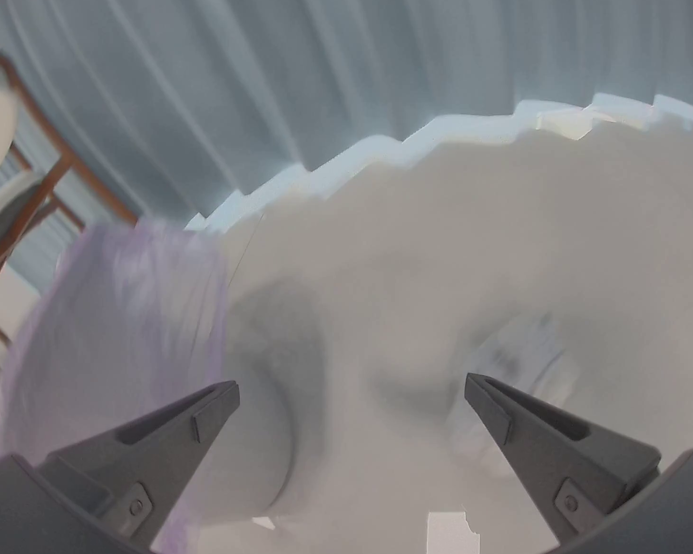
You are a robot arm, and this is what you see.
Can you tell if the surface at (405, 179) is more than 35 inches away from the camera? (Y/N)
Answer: N
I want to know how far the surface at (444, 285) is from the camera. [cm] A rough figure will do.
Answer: 26 centimeters
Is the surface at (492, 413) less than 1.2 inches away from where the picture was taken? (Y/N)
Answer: N
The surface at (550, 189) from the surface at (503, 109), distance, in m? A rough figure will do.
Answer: 0.24 meters
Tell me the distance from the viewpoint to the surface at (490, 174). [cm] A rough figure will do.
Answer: 33 centimeters
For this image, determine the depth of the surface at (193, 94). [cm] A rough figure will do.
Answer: 40 centimeters
